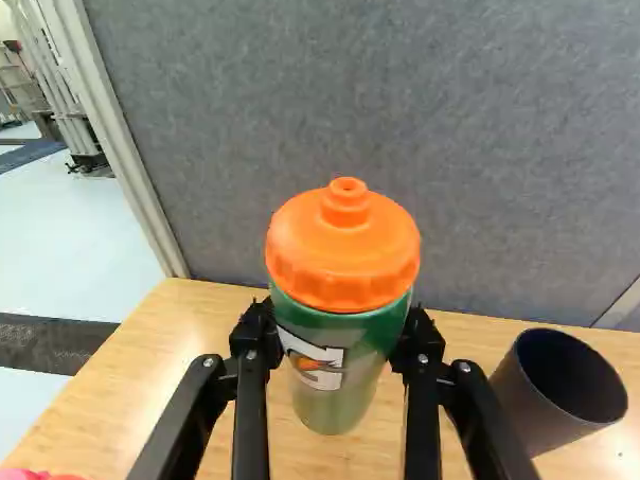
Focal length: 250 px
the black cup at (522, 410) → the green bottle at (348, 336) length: 8.9 in
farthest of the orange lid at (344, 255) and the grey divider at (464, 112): the grey divider
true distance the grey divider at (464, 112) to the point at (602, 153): 7.3 in
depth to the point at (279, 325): 4.7 in
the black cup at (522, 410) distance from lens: 8.0 in
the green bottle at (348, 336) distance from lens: 4.0 in
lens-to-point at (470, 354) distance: 15.1 in
